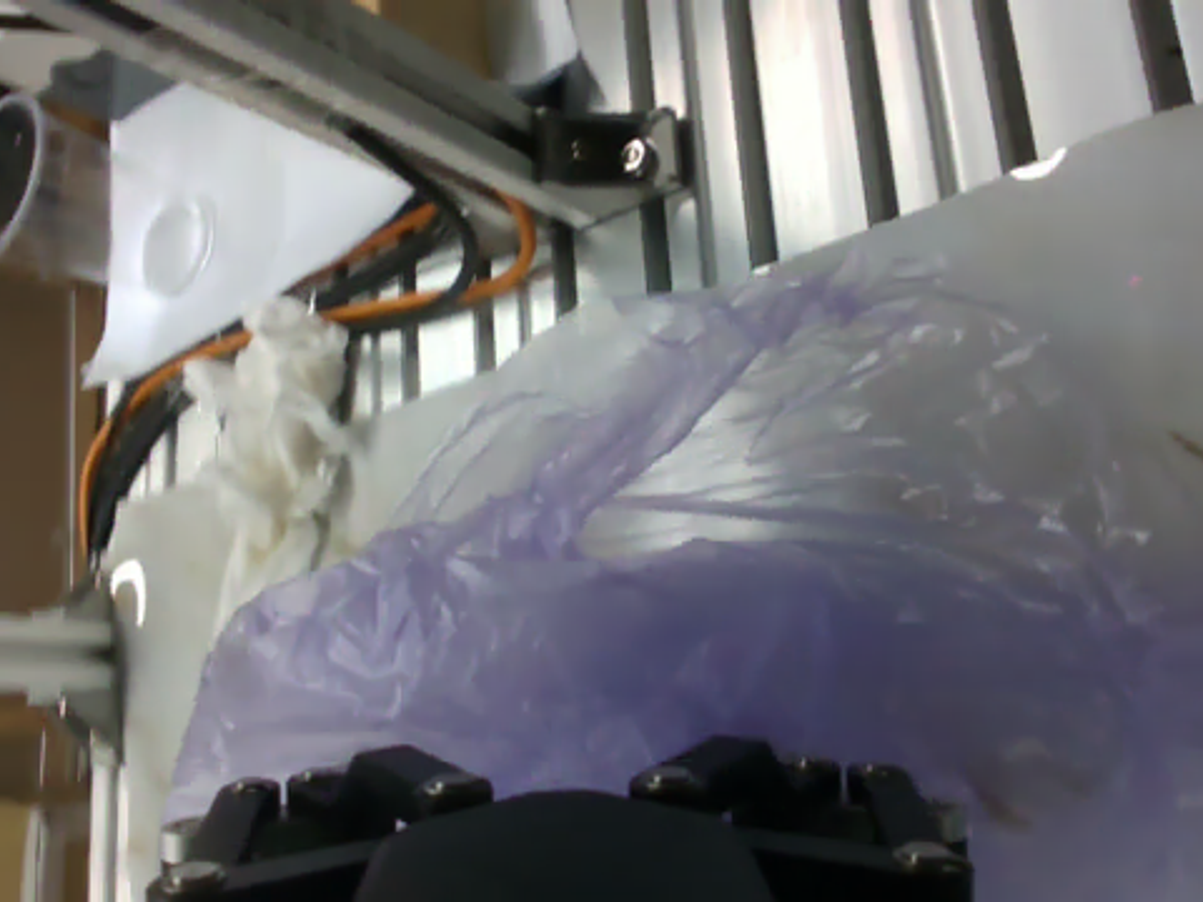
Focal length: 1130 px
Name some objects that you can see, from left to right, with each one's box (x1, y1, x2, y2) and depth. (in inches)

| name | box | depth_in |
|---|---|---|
| white paper sheet | [85, 85, 411, 386] | 20.1 |
| crumpled white tissue | [183, 298, 351, 634] | 18.0 |

